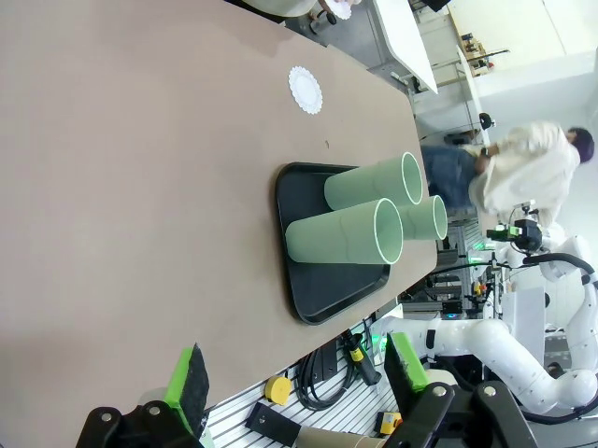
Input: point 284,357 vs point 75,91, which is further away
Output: Point 284,357.
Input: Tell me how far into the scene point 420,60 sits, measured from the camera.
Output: 1383mm.
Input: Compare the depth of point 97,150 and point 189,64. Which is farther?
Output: Point 189,64.
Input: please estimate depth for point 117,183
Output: 323mm.
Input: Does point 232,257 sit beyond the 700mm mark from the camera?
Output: No.
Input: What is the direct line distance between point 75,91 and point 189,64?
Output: 168mm.
